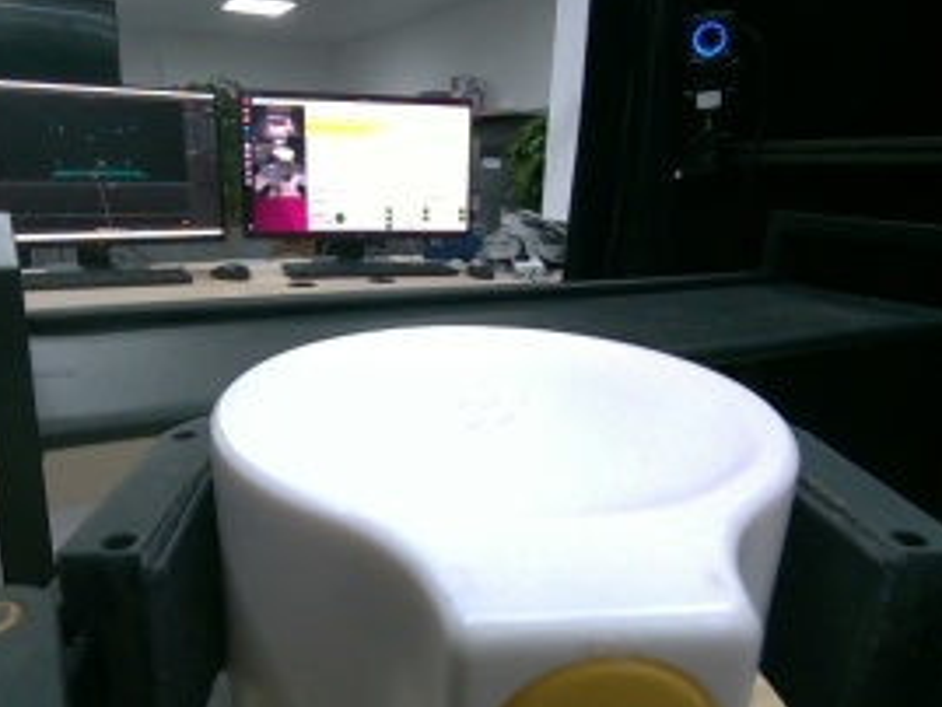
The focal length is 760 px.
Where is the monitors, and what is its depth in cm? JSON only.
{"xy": [201, 159], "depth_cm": 187.1}
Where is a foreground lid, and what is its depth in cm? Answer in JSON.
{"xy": [499, 495], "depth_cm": 6.7}
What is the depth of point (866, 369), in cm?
119.7
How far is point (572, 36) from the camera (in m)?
2.576
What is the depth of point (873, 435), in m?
1.197
